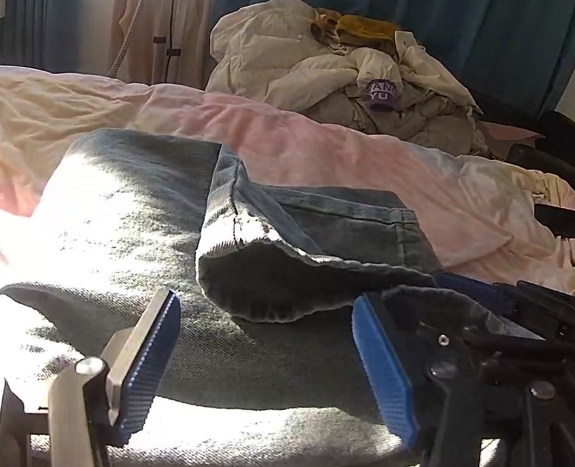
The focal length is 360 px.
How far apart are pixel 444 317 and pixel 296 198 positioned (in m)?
0.16

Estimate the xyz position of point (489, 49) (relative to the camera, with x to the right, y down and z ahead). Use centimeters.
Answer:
(93.2, -80.2, 128.6)

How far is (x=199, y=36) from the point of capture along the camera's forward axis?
1211 mm

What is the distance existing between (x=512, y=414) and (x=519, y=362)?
69 mm

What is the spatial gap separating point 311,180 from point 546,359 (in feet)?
1.11

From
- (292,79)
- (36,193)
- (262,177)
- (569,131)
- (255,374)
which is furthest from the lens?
(569,131)

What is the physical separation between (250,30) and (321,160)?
70.3cm

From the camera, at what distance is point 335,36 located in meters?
1.03

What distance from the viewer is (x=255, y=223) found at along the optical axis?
16.5 cm

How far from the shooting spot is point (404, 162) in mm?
514

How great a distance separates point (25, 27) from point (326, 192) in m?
1.64

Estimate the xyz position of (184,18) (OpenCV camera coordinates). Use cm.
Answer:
(-37.7, -79.7, 113.3)

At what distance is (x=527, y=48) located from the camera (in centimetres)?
126.5

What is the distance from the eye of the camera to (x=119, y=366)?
0.08 meters

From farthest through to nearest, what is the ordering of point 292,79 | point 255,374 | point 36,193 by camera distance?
point 292,79 → point 36,193 → point 255,374

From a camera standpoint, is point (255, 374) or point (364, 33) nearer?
point (255, 374)

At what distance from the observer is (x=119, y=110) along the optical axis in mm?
420

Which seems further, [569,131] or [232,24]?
[569,131]

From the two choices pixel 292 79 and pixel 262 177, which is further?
pixel 292 79

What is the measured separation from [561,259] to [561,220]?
0.13 meters

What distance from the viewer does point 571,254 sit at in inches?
18.36

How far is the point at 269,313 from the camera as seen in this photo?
0.17 meters

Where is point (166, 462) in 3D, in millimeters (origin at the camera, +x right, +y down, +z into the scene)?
(-43, 86, 109)
